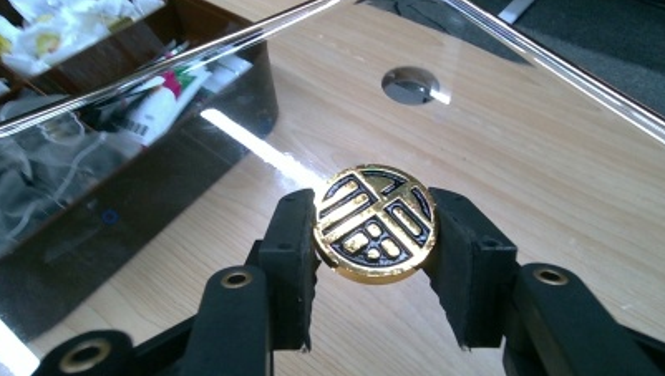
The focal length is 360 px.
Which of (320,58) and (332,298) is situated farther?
(320,58)

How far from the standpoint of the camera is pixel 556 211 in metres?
0.240

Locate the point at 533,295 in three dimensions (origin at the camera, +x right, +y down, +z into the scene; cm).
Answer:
(3.5, 1.9, 6.1)

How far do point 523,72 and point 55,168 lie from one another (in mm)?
357

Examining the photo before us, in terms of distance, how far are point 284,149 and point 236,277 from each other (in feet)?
0.689

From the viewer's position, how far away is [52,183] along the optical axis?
19.7 cm

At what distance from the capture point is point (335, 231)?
0.285 ft

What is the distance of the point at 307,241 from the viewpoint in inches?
3.05

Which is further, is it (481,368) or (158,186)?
(158,186)

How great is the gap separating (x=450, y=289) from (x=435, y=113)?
0.768 ft

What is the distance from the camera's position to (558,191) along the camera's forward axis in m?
0.249

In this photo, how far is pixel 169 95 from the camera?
23.9 cm

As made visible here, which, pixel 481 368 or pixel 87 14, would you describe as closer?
pixel 481 368

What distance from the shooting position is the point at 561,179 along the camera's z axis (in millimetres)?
254

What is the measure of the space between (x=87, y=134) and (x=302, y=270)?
0.205 metres

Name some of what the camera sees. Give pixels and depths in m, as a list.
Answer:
- lid [237, 116]: 0.246 m

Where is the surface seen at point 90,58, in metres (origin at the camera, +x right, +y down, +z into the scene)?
(-0.178, -0.095, 0.267)

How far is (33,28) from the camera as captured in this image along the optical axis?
269mm
